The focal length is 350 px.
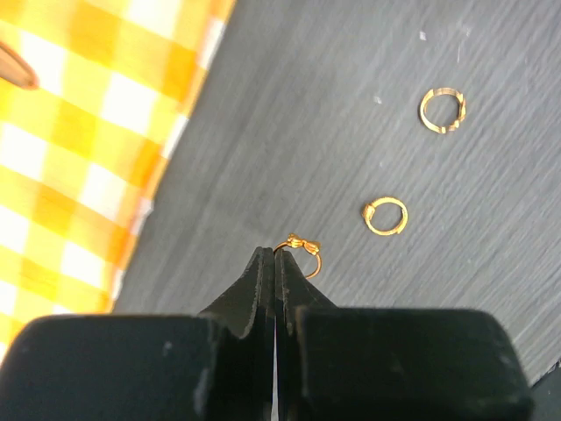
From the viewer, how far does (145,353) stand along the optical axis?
31 millimetres

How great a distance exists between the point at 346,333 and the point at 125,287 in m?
0.213

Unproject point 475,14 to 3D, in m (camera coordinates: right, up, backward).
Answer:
(0.090, 0.092, -0.157)

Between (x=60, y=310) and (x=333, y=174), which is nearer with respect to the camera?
(x=333, y=174)

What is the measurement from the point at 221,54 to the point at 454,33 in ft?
0.369

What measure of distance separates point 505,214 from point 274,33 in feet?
0.498

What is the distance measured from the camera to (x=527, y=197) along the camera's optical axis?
178 mm

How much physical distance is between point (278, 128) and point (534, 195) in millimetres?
138

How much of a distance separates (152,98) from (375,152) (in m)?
0.117

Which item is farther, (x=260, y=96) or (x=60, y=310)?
(x=60, y=310)

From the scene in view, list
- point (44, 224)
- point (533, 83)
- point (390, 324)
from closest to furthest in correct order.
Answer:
point (390, 324) → point (533, 83) → point (44, 224)

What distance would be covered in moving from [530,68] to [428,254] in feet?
0.339

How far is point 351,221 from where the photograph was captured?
0.624ft

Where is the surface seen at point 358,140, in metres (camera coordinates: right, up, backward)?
(0.040, 0.037, -0.178)

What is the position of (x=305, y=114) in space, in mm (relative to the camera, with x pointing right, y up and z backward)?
(12, 50, -177)

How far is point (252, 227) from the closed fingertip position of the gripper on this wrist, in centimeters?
5.0

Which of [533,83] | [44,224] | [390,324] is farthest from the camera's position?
[44,224]

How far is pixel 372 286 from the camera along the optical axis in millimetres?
200

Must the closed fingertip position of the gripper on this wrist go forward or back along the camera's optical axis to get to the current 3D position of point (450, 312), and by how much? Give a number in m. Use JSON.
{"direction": "back", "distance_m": 0.115}

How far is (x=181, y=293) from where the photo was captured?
213 mm

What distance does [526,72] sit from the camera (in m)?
0.162

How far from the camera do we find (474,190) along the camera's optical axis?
0.590 feet

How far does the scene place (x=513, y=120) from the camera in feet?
0.553

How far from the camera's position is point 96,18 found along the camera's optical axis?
0.543 ft

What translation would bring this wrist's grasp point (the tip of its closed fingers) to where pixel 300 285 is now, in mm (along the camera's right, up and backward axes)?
(9, -3, 51)

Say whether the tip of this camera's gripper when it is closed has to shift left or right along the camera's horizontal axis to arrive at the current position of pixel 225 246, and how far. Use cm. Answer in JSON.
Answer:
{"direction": "left", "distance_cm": 2.9}

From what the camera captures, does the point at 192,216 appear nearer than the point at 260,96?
No
